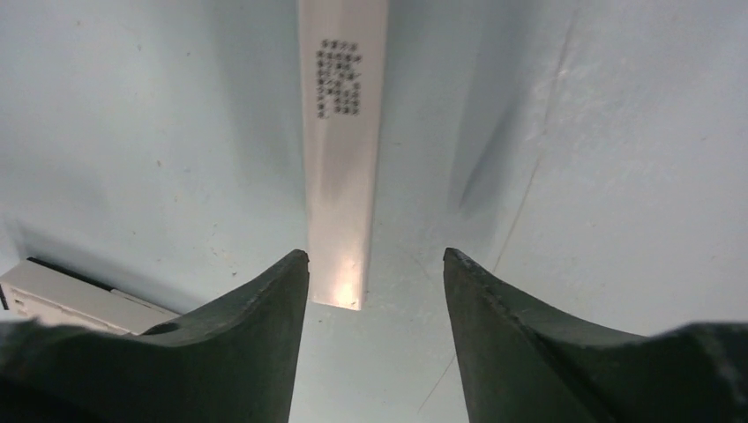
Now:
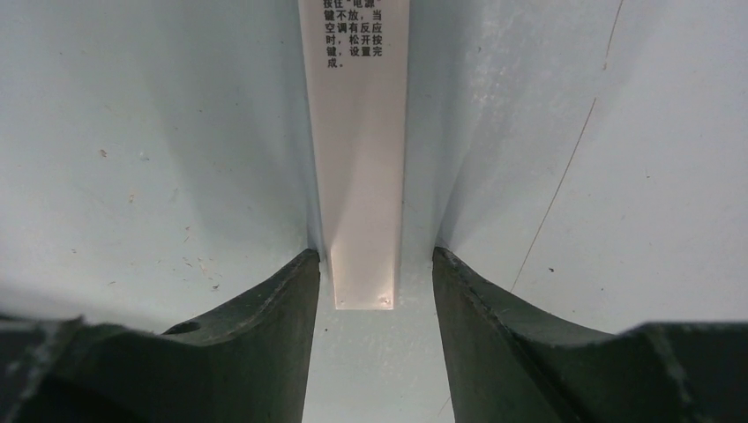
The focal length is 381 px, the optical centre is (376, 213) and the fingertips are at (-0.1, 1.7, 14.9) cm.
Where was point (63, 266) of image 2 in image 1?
[125, 243]
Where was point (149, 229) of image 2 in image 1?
[187, 223]
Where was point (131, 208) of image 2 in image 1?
[175, 205]
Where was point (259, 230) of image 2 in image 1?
[268, 232]
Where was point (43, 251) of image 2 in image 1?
[113, 230]
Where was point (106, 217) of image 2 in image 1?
[157, 210]
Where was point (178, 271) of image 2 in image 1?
[206, 258]
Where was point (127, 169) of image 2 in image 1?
[174, 176]
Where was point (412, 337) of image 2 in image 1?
[392, 338]
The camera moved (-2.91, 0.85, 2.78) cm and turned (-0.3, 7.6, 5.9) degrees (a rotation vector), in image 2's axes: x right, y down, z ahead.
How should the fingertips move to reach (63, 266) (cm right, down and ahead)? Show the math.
Match in image 1: (125, 243)
Lens distortion: small
With the camera's turn undone = (125, 243) rotated by (0.3, -7.6, -5.9) degrees = (50, 275)
Shift in x = 50 − 63 = -13 px
Pixels from centre = 50 − 376 = -326 px
Depth = (focal length × move right − pixels from centre × move ahead) ÷ shift = (381 × (-2.91) − (-326) × 2.78) ÷ (-13) = (-1108.71 − (-906.28)) ÷ (-13) = -202.43 ÷ (-13) = 15.6 cm
Right of the camera ≈ -13.0 cm
Down from the camera ≈ 2.2 cm
From the fingertips = (right, down, depth) − fingertips = (-13.0, 2.2, 15.6) − (-0.1, 1.7, 14.9) = (-12.9, 0.5, 0.7) cm
If I closed now, would that point be between the fingertips? no
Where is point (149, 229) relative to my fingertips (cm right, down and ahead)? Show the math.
Match in image 1: (187, 223)
Lens distortion: small
With the camera's turn undone = (187, 223) rotated by (0.3, -7.6, -5.9) degrees = (121, 245)
Shift in x = 121 − 149 = -28 px
Pixels from centre = 121 − 376 = -255 px
Depth = (focal length × move right − pixels from centre × move ahead) ÷ shift = (381 × (-2.91) − (-255) × 2.78) ÷ (-28) = (-1108.71 − (-708.9)) ÷ (-28) = -399.81 ÷ (-28) = 14.3 cm
Right of the camera = (x − centre x) × depth ÷ focal length = (149 − 376) × 14.3 ÷ 381 = -8.5 cm
Down from the camera = (y − centre y) × depth ÷ focal length = (229 − 213) × 14.3 ÷ 381 = 0.6 cm
From the fingertips = (right, down, depth) − fingertips = (-8.5, 0.6, 14.3) − (-0.1, 1.7, 14.9) = (-8.4, -1.1, -0.6) cm
If I closed now, would that point be between the fingertips? no
